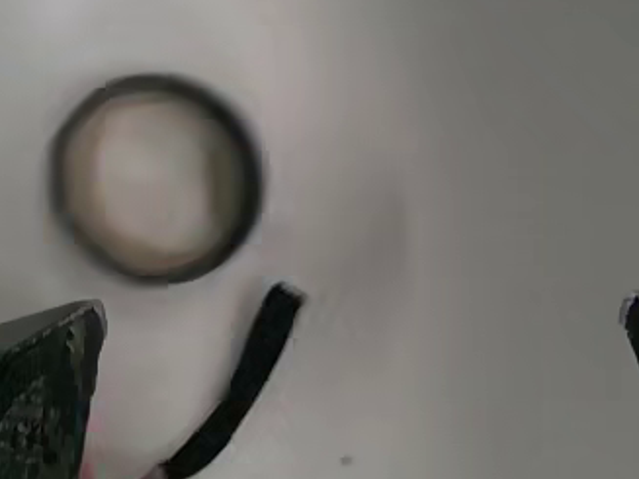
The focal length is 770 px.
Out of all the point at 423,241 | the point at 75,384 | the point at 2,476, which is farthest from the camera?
the point at 423,241

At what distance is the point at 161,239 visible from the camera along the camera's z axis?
0.504 feet

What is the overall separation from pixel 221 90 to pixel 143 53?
0.055 ft

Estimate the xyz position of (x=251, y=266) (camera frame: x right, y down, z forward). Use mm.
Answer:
(-14, 6, 153)

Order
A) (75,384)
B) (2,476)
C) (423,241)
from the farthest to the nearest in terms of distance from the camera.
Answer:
(423,241) → (75,384) → (2,476)

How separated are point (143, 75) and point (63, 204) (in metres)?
0.03

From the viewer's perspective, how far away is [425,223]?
149 millimetres

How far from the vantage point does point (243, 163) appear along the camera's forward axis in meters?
0.15

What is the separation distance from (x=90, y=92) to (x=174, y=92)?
0.02m

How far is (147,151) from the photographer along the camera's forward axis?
0.497 feet

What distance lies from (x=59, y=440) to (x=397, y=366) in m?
0.08

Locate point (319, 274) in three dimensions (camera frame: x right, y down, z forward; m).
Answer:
(0.000, 0.007, 0.153)

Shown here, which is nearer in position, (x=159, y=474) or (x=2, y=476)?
(x=2, y=476)

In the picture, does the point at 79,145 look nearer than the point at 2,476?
No

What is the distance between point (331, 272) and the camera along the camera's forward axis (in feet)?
0.50

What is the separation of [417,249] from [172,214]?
4.9 cm

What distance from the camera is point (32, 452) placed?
0.08m

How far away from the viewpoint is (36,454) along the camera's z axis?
7.7 centimetres

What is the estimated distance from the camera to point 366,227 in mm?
151

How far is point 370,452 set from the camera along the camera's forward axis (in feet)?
0.51

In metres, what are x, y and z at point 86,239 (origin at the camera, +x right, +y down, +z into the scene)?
(-0.047, 0.000, 0.155)

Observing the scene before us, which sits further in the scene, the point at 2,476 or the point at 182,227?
the point at 182,227
